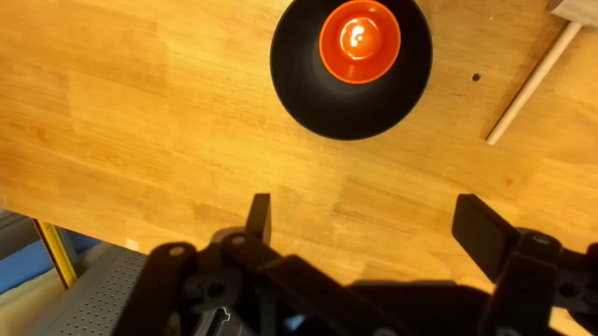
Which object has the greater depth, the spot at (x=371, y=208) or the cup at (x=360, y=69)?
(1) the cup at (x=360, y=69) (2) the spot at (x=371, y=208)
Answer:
2
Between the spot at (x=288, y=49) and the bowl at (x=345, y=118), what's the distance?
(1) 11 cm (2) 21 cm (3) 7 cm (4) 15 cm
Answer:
1
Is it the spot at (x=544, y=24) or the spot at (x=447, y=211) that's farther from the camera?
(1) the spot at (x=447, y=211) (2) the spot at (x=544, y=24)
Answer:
1
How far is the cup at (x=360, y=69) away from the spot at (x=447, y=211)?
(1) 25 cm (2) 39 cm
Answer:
1
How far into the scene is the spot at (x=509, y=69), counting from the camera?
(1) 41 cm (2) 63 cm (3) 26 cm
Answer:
1
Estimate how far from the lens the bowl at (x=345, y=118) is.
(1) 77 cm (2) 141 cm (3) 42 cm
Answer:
3
